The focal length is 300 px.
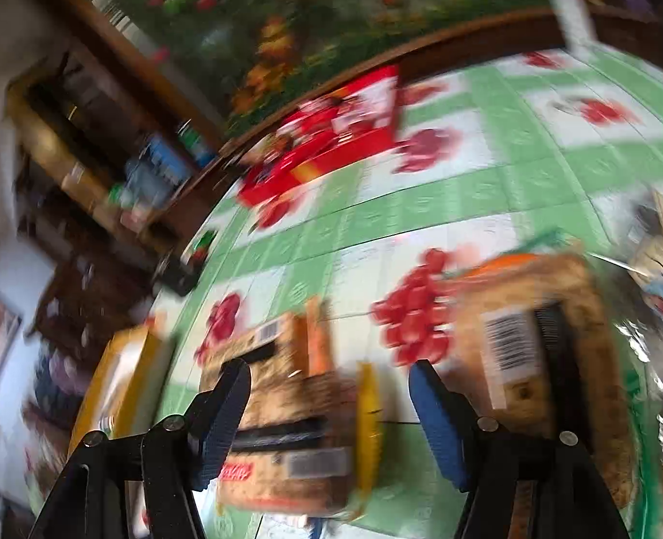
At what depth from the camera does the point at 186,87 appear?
115.5 cm

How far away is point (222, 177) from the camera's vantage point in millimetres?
1434

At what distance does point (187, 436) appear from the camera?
0.067 metres

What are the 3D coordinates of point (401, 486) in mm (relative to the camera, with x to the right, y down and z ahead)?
(35, 105, 114)

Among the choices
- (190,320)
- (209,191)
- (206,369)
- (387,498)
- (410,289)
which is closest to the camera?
(387,498)

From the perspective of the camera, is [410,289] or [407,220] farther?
[407,220]

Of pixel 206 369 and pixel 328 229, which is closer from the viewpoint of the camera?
pixel 206 369

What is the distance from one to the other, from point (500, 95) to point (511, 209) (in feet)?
0.709

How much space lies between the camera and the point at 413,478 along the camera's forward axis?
0.113 m

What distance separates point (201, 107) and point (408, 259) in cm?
149.2

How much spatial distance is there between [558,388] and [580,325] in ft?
0.081

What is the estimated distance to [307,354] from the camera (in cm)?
18.3

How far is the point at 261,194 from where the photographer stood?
0.438 meters

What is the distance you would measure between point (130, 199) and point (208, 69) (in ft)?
3.522

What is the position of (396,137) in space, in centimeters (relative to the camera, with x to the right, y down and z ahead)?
(8.1, -16.6, 34.2)

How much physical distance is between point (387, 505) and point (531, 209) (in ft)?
0.659

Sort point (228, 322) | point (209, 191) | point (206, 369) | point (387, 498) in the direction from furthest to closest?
1. point (209, 191)
2. point (228, 322)
3. point (206, 369)
4. point (387, 498)

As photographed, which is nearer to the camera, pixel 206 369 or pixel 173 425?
pixel 173 425

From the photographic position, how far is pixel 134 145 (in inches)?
64.32

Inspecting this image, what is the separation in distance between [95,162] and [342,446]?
2.438 metres

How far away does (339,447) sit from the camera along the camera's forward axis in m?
0.108

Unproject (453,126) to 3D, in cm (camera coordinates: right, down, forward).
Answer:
(13.7, -16.3, 28.9)

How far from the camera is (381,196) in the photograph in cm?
27.6
